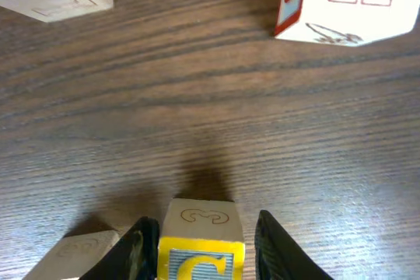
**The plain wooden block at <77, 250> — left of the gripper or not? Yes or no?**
Yes.

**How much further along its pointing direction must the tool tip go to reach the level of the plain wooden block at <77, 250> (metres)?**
0.006m from the fingertips.

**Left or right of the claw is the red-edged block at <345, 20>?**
Right for the red-edged block at <345, 20>.

